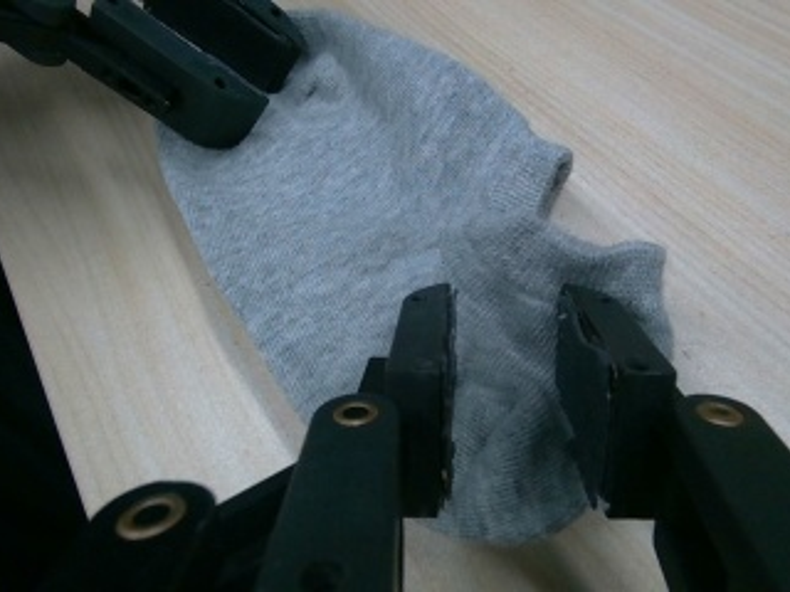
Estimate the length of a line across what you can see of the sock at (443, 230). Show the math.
Real size ≈ 7.1 cm
Endpoints: (297, 408), (528, 128)
Apparent size = √((528 − 297)² + (408 − 128)²) = 363 px
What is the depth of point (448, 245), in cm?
10.5
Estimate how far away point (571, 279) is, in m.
0.095
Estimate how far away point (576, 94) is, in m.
0.155
